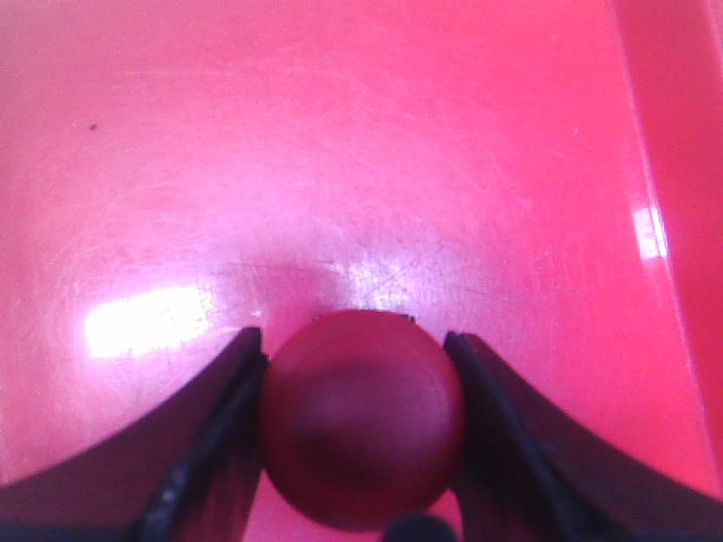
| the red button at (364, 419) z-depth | 3.6 inches |
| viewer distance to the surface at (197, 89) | 6.3 inches |
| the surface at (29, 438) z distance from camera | 5.9 inches |
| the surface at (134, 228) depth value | 6.2 inches |
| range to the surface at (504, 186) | 6.7 inches |
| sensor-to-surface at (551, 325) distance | 6.7 inches |
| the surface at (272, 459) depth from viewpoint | 3.8 inches |
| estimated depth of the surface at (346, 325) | 4.0 inches |
